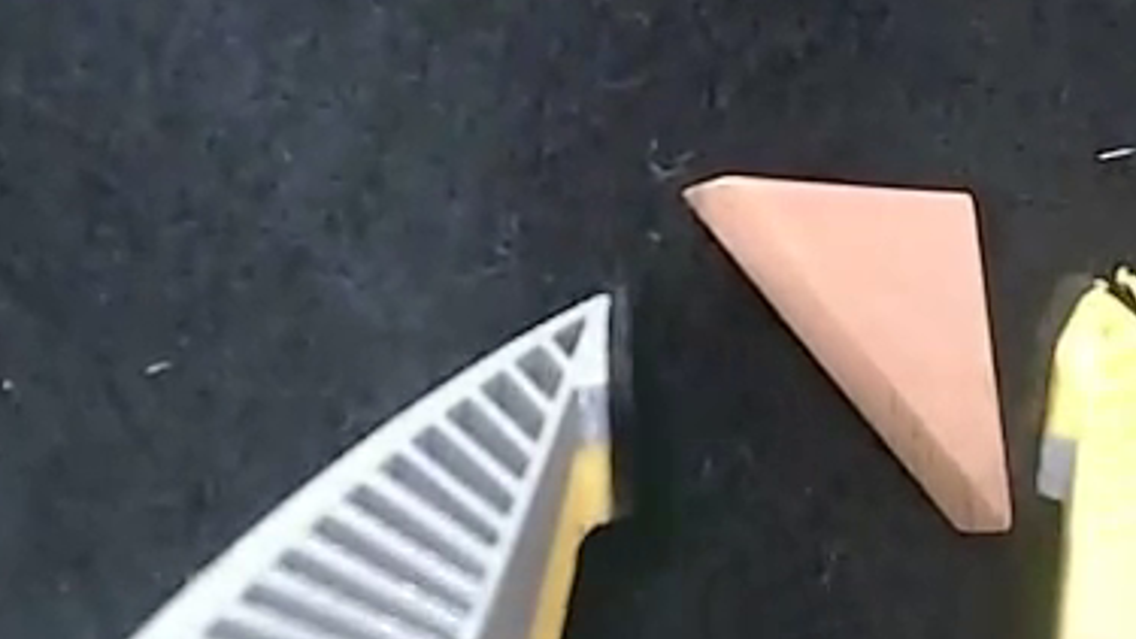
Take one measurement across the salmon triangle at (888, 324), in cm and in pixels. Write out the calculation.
Physical span ~ 2.4 cm
Edge pixels: (827, 375), (981, 248)
Apparent span = sqrt((981 - 827)**2 + (375 - 248)**2) = 200 px
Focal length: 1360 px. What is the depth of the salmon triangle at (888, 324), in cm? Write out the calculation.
Distance = focal length * physical span / apparent span = 1360 * 2.4 / 200 = 16.3 cm
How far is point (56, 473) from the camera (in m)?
0.161
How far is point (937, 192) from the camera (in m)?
0.163
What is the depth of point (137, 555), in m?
0.160
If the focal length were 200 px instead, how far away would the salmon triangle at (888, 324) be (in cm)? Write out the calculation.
Distance = focal length * physical span / apparent span = 200 * 2.4 / 200 = 2.4 cm
